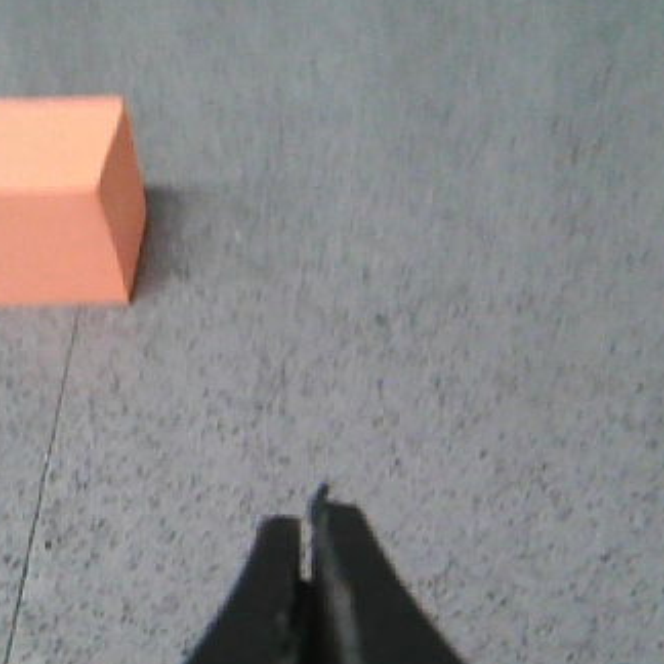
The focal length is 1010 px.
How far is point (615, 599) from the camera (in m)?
0.32
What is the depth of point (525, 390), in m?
0.37
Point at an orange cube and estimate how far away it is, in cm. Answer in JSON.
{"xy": [44, 195], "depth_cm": 37.5}
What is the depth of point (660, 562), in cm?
32.2
